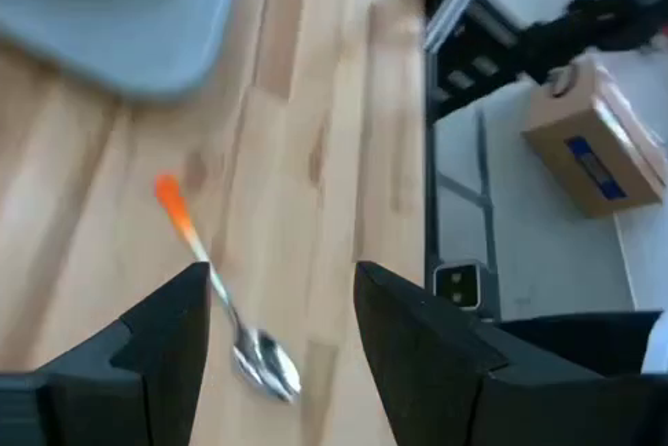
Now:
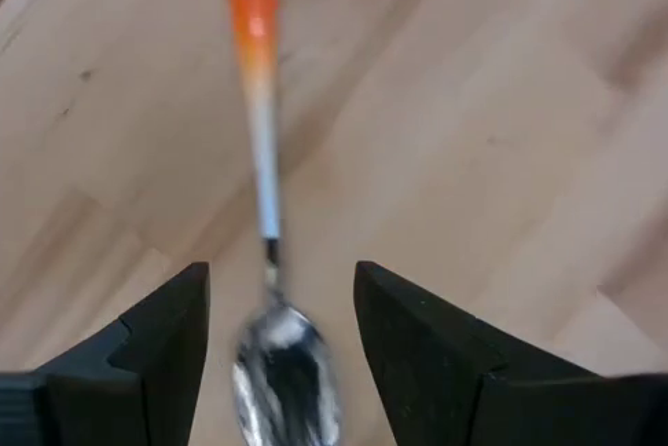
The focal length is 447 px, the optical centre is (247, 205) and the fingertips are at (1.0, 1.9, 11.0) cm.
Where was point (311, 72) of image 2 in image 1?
[208, 225]
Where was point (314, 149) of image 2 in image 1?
[223, 257]
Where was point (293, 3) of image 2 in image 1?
[189, 201]
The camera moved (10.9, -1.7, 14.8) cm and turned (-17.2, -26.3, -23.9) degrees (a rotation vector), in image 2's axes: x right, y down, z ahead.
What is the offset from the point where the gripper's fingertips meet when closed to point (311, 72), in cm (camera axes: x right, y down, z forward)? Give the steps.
In image 1: (208, 225)
Lens distortion: small
With the camera's turn undone = (208, 225) rotated by (17.2, 26.3, 23.9) degrees = (444, 113)
Parallax in x = 444 − 311 = 133 px
Pixels from centre = 444 − 247 = 197 px
Depth = (focal length × move right − pixels from centre × move ahead) ÷ parallax = (447 × 10.9 − 197 × 14.8) ÷ 133 = (4872.3 − 2915.6) ÷ 133 = 1956.7 ÷ 133 = 14.7 cm
Right of the camera = (x − centre x) × depth ÷ focal length = (311 − 247) × 14.7 ÷ 447 = 2.1 cm
Down from the camera = (y − centre y) × depth ÷ focal length = (72 − 205) × 14.7 ÷ 447 = -4.4 cm
Offset = (right, down, depth) − fingertips = (2.1, -4.4, 14.7) − (1.0, 1.9, 11.0) = (1.1, -6.3, 3.7) cm
Would the fingertips close on that exact spot? no
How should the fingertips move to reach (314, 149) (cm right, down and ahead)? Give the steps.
In image 1: (223, 257)
Lens distortion: small
With the camera's turn undone = (223, 257) rotated by (17.2, 26.3, 23.9) degrees = (443, 153)
Parallax in x = 443 − 314 = 129 px
Pixels from centre = 443 − 247 = 196 px
Depth = (focal length × move right − pixels from centre × move ahead) ÷ parallax = (447 × 10.9 − 196 × 14.8) ÷ 129 = (4872.3 − 2900.8) ÷ 129 = 1971.5 ÷ 129 = 15.3 cm
Right of the camera = (x − centre x) × depth ÷ focal length = (314 − 247) × 15.3 ÷ 447 = 2.3 cm
Down from the camera = (y − centre y) × depth ÷ focal length = (149 − 205) × 15.3 ÷ 447 = -1.9 cm
Offset = (right, down, depth) − fingertips = (2.3, -1.9, 15.3) − (1.0, 1.9, 11.0) = (1.3, -3.8, 4.3) cm
Would the fingertips close on that exact spot? no
